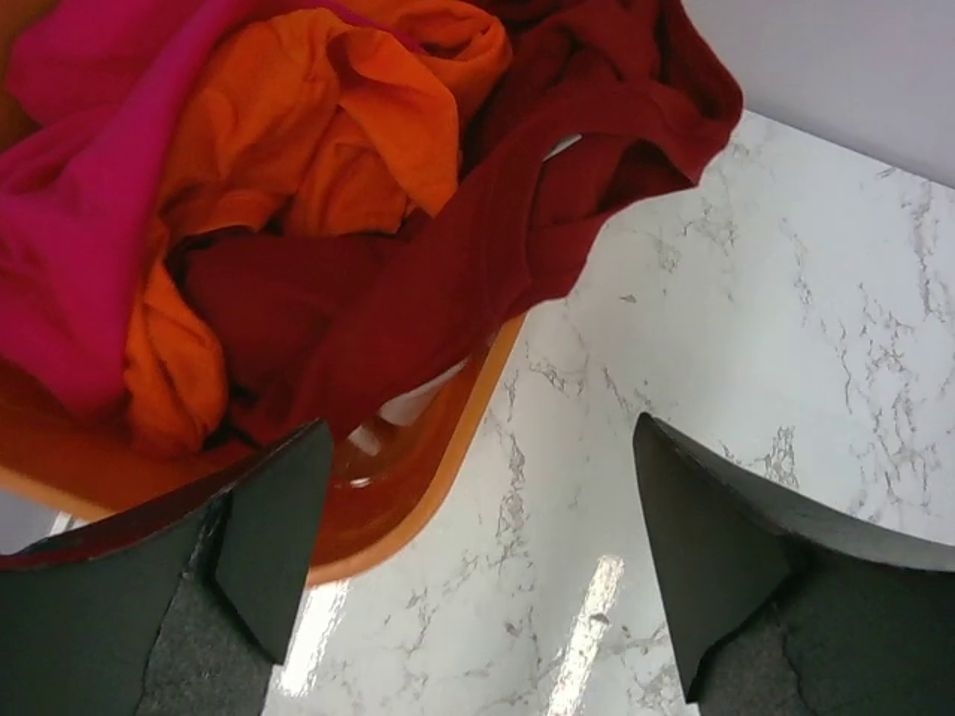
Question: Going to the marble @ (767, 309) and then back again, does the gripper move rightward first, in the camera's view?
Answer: Yes.

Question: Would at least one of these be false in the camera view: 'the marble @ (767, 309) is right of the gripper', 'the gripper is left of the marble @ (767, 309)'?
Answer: No.

